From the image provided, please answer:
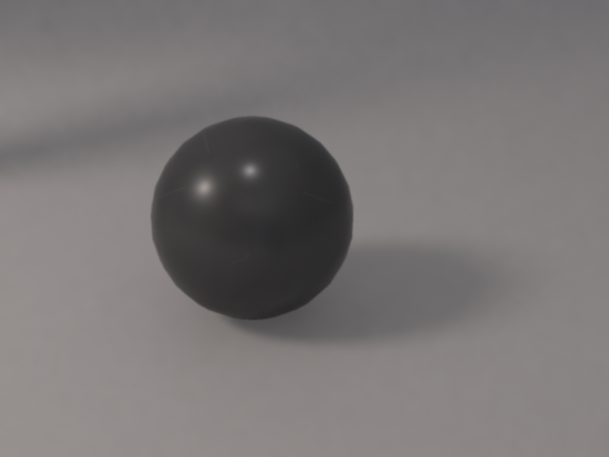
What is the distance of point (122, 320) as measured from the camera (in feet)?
0.855

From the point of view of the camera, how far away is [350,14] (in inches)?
32.98

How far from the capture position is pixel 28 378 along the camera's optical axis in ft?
0.754

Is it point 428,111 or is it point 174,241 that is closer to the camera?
point 174,241

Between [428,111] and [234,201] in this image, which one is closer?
[234,201]

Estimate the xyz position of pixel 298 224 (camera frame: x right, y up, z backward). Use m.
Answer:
(-0.002, 0.001, -0.227)

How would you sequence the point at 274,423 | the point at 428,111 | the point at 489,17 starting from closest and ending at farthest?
1. the point at 274,423
2. the point at 428,111
3. the point at 489,17

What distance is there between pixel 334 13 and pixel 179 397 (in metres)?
0.683

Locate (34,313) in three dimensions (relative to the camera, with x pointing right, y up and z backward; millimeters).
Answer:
(-92, -29, -264)

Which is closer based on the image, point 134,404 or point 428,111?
point 134,404

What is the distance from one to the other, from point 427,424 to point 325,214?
67 millimetres

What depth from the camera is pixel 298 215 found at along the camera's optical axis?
227 millimetres

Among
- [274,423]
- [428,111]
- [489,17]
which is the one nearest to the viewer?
[274,423]

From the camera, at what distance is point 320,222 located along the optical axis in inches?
9.13

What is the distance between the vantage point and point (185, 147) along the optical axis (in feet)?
0.794

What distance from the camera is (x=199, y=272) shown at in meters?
0.232

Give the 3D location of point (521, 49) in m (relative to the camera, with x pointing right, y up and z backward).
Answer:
(0.191, 0.157, -0.680)

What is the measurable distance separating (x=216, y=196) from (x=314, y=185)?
0.097 feet

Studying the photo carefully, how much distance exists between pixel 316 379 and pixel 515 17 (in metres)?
0.703

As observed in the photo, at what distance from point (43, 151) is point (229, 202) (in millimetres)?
227

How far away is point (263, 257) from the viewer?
0.226m

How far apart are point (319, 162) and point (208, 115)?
0.256 metres

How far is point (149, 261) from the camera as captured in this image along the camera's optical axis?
0.984 ft
